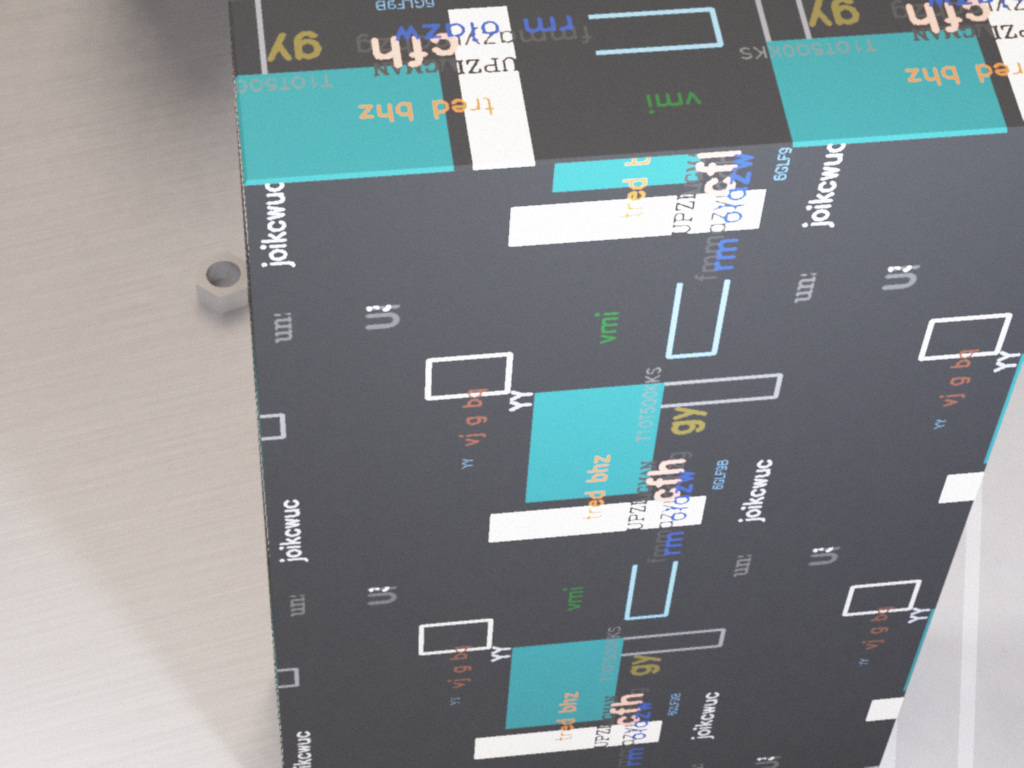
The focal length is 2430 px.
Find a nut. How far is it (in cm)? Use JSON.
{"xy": [219, 271], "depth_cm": 91.2}
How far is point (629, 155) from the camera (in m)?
0.54
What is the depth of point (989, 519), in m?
0.87
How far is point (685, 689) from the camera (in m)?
0.74
